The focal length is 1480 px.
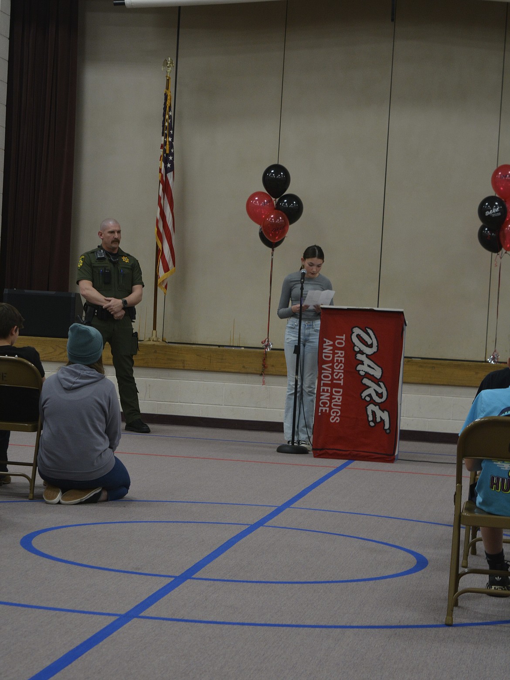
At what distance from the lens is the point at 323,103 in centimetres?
1732

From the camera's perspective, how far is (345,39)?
677 inches

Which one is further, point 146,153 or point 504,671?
point 146,153

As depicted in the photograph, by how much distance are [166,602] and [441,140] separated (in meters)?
13.0

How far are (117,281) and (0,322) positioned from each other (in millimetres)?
5379

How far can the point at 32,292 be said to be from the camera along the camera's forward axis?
15.8 meters

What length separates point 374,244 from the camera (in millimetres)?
17111

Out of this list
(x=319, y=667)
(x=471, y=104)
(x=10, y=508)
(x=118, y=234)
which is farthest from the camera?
(x=471, y=104)

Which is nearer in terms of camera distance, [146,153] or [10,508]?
[10,508]

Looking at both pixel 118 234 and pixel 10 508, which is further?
pixel 118 234

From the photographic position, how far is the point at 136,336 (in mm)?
13631

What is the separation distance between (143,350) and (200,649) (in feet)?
40.9

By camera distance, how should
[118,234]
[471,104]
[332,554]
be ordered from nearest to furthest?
[332,554] → [118,234] → [471,104]

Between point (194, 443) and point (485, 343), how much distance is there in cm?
494

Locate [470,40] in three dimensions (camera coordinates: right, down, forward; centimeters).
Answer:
(245, -340, 1683)

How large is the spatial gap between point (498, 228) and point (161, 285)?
403cm

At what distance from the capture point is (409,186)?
1701 cm

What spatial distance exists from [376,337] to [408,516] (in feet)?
12.5

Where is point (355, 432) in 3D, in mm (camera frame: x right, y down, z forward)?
(781, 718, 11565)

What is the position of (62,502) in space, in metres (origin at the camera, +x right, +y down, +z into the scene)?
(-0.95, 0.80, 7.32)

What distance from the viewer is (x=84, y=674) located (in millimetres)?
3441

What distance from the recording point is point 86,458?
283 inches

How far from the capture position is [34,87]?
17381 millimetres
